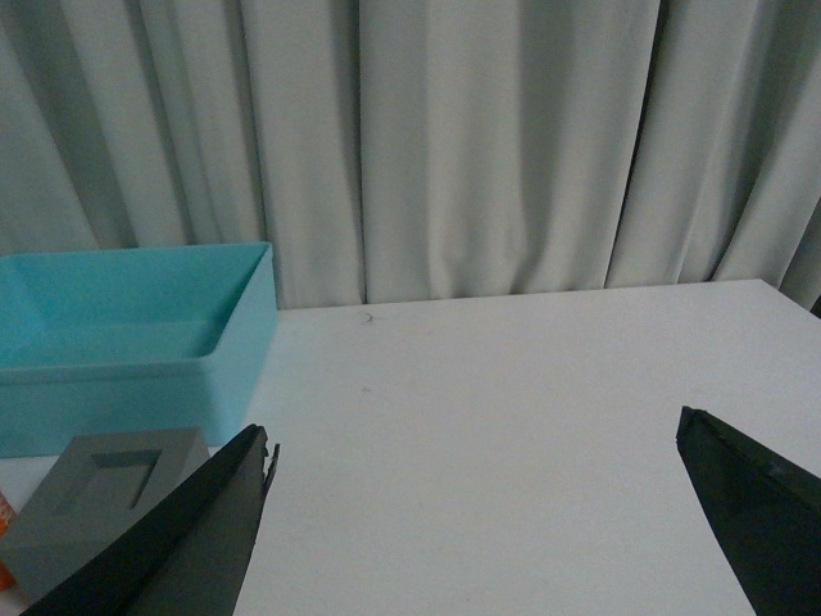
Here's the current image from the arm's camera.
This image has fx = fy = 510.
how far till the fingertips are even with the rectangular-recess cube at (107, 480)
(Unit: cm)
17
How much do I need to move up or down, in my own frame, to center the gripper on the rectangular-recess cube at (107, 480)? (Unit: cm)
down 20
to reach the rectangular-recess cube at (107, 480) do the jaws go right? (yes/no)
No.
